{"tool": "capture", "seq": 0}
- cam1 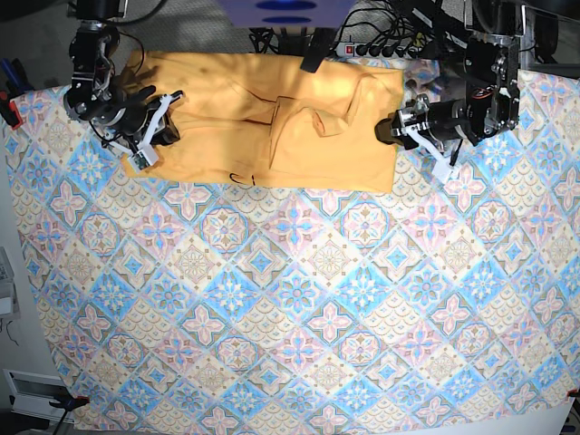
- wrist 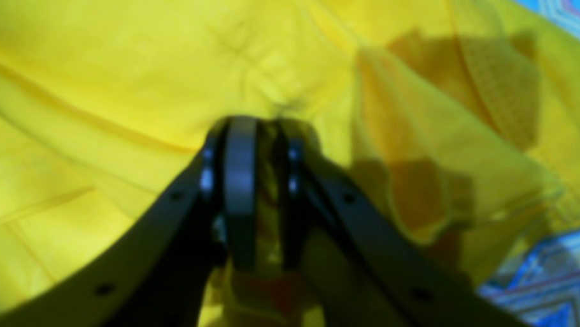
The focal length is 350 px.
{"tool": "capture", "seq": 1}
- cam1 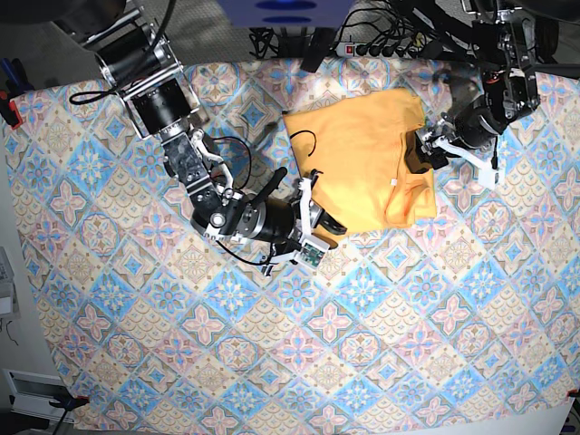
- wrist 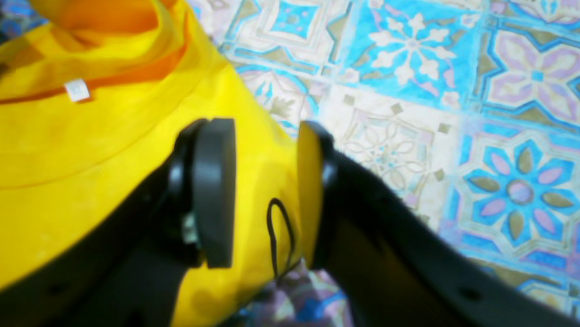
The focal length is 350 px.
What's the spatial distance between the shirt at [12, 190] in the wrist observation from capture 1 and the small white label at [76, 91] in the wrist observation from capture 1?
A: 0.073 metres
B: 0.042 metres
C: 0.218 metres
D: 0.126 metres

A

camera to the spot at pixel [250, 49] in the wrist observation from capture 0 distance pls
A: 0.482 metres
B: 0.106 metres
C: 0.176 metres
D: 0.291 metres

B

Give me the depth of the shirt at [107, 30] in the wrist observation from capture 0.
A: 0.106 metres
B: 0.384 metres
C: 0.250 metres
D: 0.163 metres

A

